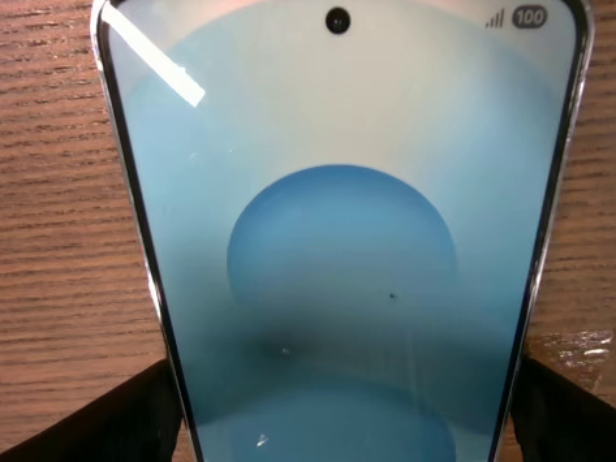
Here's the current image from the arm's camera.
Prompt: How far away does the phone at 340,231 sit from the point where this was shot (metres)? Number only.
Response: 0.073

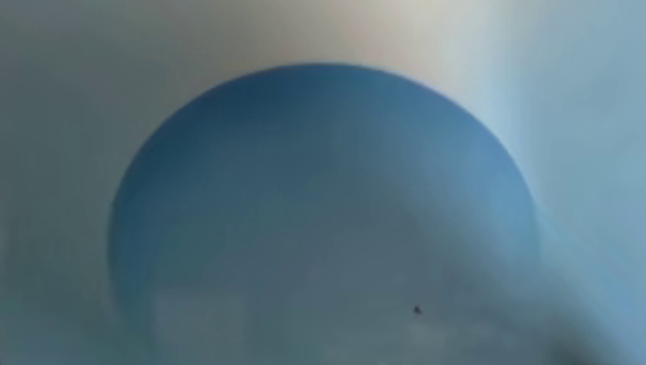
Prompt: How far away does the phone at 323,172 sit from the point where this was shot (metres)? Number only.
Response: 0.074

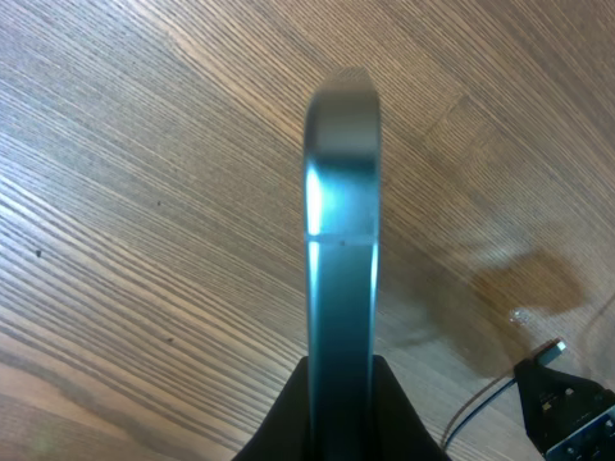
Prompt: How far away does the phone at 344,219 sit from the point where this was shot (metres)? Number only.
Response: 0.058

